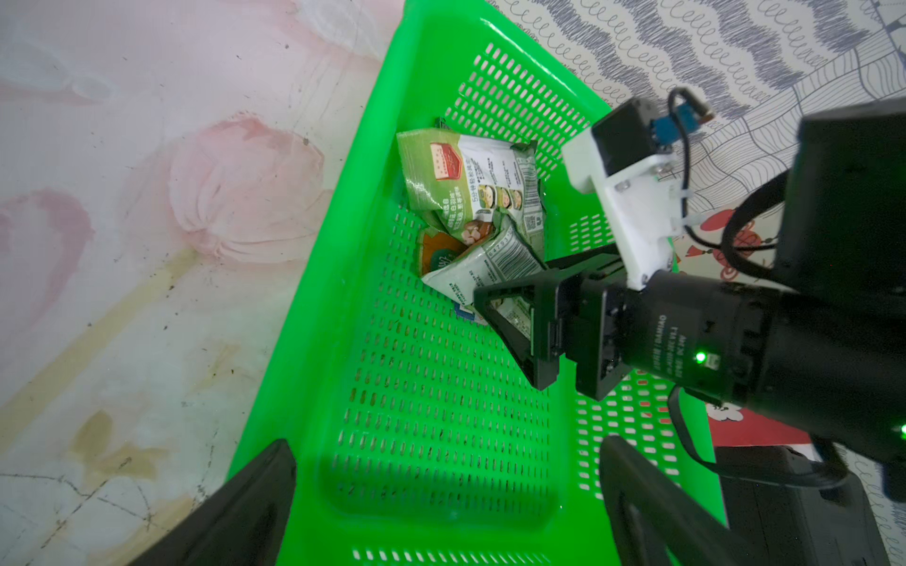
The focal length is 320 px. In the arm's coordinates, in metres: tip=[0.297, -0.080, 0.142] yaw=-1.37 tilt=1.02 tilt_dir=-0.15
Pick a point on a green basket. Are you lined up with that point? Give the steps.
Green basket: pixel (448, 470)
Going straight down, the gripper lands at: (349, 448)
Error right in the image ≈ 0.068 m
Error up in the image ≈ -0.013 m
Image right, in the arm's axes = (cos(yaw), sin(yaw)) = (cos(-1.37), sin(-1.37)) = (0.199, -0.980)
Image up, in the arm's axes = (-sin(yaw), cos(yaw)) = (0.980, 0.199)
Move = error right × image right + error up × image up = 0.068 × (0.199, -0.980) + (-0.013) × (0.980, 0.199) = (0.001, -0.069) m
Goal = tip + move = (0.297, -0.080) + (0.001, -0.069) = (0.298, -0.149) m
Distance to move = √(0.001² + (-0.069)²) = 0.069 m
Lined up (within 0.02 m)? 0.069 ≥ 0.02, so no
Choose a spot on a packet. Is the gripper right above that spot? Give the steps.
Packet: pixel (470, 178)
Going straight down, the gripper lands at: (349, 448)
Error right in the image ≈ 0.047 m
Error up in the image ≈ 0.163 m
Image right, in the arm's axes = (cos(yaw), sin(yaw)) = (cos(-1.37), sin(-1.37)) = (0.199, -0.980)
Image up, in the arm's axes = (-sin(yaw), cos(yaw)) = (0.980, 0.199)
Move = error right × image right + error up × image up = 0.047 × (0.199, -0.980) + 0.163 × (0.980, 0.199) = (0.169, -0.014) m
Goal = tip + move = (0.297, -0.080) + (0.169, -0.014) = (0.466, -0.094) m
Distance to move = √(0.169² + (-0.014)²) = 0.170 m
Lined up (within 0.02 m)? 0.170 ≥ 0.02, so no
